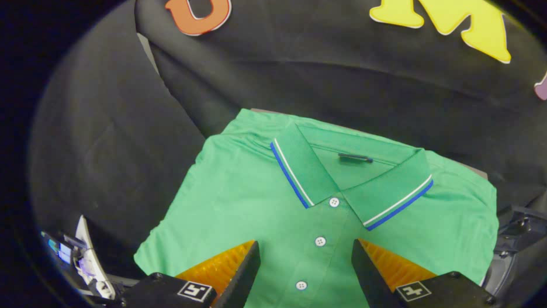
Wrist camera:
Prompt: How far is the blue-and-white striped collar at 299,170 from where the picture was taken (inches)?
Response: 6 inches, roughly.

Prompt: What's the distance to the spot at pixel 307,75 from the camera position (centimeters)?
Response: About 53 centimeters.

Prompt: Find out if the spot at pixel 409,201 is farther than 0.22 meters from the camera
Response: No

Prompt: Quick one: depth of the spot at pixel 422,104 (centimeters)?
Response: Looks like 40 centimeters.

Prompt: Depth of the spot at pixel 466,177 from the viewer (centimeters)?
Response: Around 11 centimeters.

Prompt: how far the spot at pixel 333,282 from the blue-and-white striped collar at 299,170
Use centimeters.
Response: That's roughly 11 centimeters.

